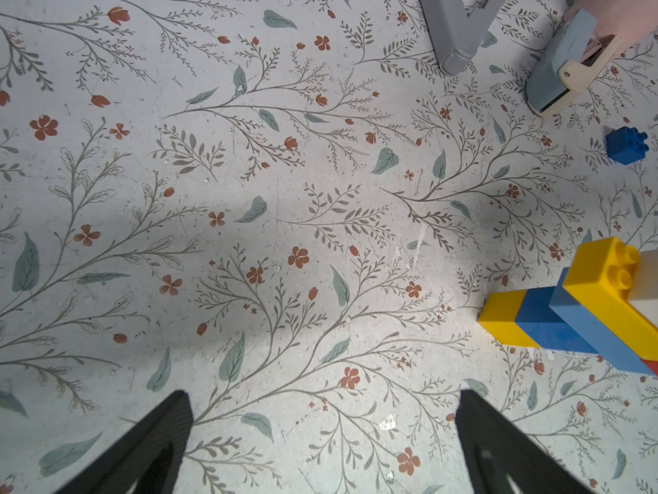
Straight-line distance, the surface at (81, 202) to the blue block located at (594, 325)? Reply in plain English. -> A straight line from the surface at (81, 202) to the blue block located at (594, 325) would be 34.0 cm long.
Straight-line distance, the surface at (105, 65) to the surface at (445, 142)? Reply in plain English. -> A straight line from the surface at (105, 65) to the surface at (445, 142) would be 30.5 cm long.
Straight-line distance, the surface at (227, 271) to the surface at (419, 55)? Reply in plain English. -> A straight line from the surface at (227, 271) to the surface at (419, 55) would be 29.3 cm long.
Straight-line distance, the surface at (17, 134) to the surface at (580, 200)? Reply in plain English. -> A straight line from the surface at (17, 134) to the surface at (580, 200) would be 52.6 cm long.
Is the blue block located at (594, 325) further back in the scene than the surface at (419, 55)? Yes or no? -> No.
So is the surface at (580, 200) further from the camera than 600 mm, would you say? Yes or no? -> No.
